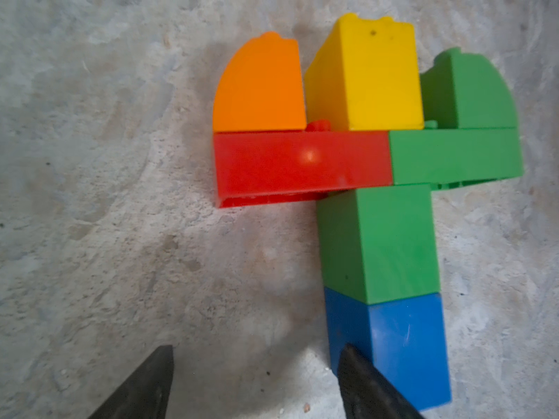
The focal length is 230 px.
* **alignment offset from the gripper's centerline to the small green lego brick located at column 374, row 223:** 0.04 metres to the right / 0.05 metres up
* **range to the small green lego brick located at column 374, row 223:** 0.08 metres
